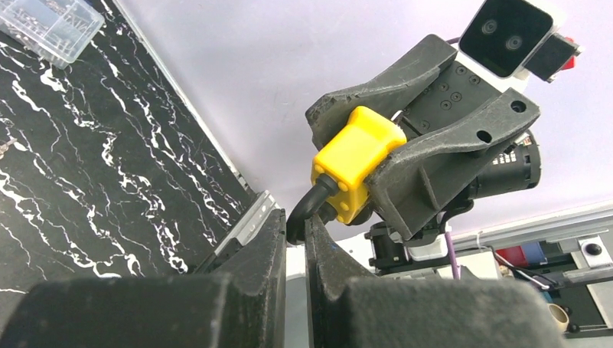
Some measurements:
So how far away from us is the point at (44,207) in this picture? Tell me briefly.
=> 47 cm, roughly.
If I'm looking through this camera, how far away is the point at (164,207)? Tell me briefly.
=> The camera is 64 cm from the point at (164,207).
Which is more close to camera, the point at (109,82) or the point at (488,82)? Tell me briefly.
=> Closer: the point at (488,82)
